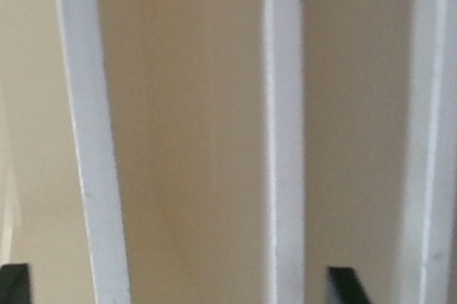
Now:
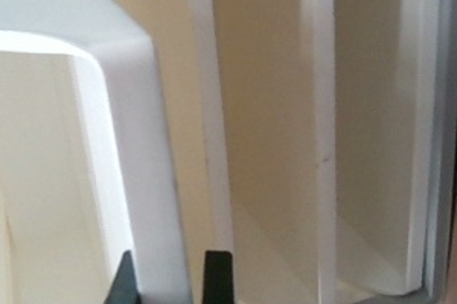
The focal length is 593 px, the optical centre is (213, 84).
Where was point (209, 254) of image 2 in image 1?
on the gripper
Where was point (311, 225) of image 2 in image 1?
out of view
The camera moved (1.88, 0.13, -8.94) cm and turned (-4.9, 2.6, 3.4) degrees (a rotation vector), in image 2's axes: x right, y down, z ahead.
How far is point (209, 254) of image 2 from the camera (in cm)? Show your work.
In image 1: it moves with the camera, so can't triangulate
Estimated depth ≈ 15.9 cm
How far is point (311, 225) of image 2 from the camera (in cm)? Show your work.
In image 1: out of view, so can't triangulate
Estimated depth ≈ 35.7 cm
